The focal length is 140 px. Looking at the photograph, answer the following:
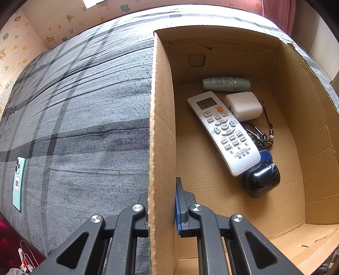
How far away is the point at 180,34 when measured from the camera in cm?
15.2

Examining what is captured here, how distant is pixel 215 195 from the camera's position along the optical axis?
15.1 cm

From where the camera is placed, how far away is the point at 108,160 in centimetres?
19.0

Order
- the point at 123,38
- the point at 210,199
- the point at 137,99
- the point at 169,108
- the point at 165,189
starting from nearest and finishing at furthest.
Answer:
the point at 165,189 < the point at 169,108 < the point at 210,199 < the point at 137,99 < the point at 123,38

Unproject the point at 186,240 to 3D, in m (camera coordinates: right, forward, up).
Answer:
(0.022, 0.130, -0.125)

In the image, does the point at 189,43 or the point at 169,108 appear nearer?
the point at 169,108

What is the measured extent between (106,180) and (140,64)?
0.870 ft

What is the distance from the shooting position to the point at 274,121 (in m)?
0.181

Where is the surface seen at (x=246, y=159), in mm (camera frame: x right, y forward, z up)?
(92, 141, -24)

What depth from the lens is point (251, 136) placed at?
168 millimetres

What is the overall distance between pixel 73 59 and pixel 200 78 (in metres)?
0.548

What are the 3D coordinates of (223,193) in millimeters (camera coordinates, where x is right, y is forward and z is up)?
(68, 151, -70)

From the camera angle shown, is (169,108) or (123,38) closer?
(169,108)

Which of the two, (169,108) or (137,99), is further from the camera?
(137,99)

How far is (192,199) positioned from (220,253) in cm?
5.0

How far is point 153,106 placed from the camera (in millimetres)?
84

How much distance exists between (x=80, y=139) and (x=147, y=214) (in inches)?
8.53

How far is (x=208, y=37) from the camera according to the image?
156mm

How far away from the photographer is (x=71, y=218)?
148mm

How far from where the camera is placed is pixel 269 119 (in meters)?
0.184

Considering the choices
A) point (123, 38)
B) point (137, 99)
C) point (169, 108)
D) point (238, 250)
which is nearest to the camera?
point (238, 250)

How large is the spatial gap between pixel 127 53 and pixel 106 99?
183 mm

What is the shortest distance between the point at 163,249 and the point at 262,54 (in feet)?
0.954
